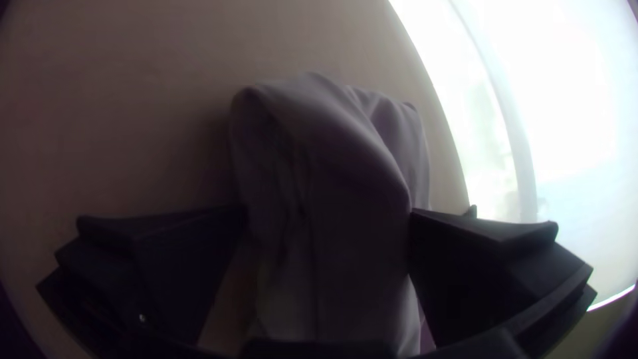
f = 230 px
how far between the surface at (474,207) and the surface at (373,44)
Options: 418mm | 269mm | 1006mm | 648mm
418mm
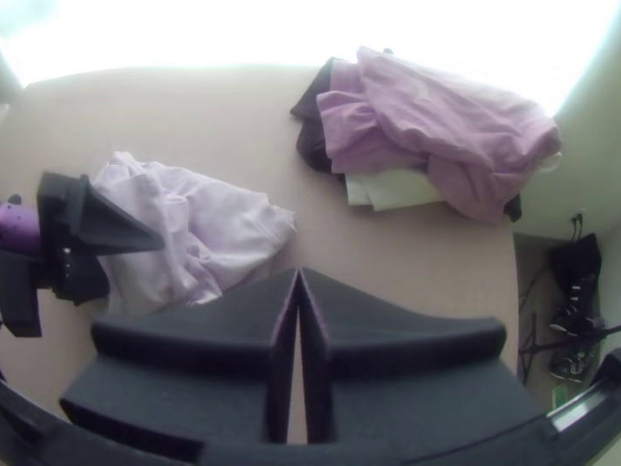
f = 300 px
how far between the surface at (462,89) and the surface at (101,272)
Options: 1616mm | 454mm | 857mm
454mm
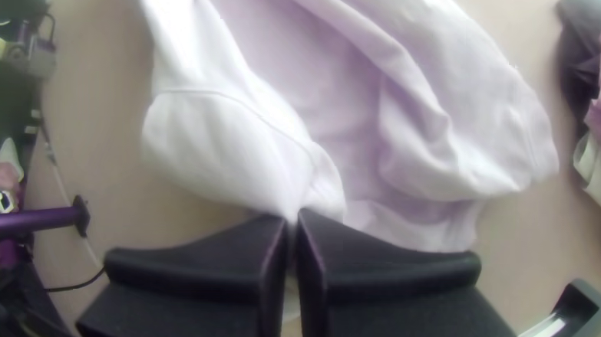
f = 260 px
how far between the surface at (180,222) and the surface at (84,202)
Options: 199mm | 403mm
199mm
